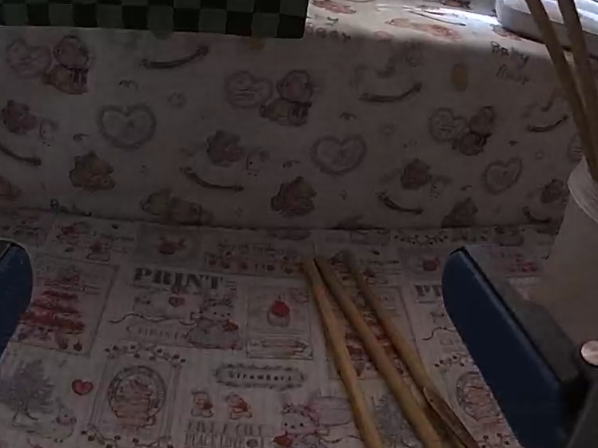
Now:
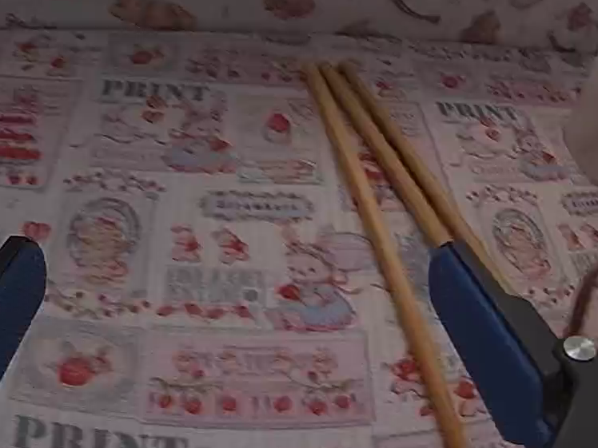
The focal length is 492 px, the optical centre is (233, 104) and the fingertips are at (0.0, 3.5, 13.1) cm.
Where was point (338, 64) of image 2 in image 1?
[332, 256]
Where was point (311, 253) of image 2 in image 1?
[301, 412]
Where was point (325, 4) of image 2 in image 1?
[322, 205]
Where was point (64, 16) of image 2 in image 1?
[101, 206]
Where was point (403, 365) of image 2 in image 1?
out of view
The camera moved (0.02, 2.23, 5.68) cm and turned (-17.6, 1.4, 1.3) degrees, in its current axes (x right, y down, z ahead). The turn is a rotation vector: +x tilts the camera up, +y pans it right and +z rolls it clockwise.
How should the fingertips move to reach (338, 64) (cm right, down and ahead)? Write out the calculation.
In image 1: (332, 256)
Lens distortion: too large to triangulate
Estimated depth ~ 27.1 cm
Right of the camera ~ 5.9 cm
Down from the camera ~ -2.3 cm
From the fingertips = (right, down, depth) - fingertips = (5.9, -2.3, 27.1) - (0.0, 3.5, 13.1) = (5.9, -5.8, 14.0) cm
Between the fingers? no
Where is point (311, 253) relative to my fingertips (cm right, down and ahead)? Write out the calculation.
In image 1: (301, 412)
Lens distortion: too large to triangulate
Estimated depth ~ 17.8 cm
Right of the camera ~ 2.9 cm
Down from the camera ~ 5.6 cm
From the fingertips = (right, down, depth) - fingertips = (2.9, 5.6, 17.8) - (0.0, 3.5, 13.1) = (2.9, 2.1, 4.7) cm
Between the fingers? no
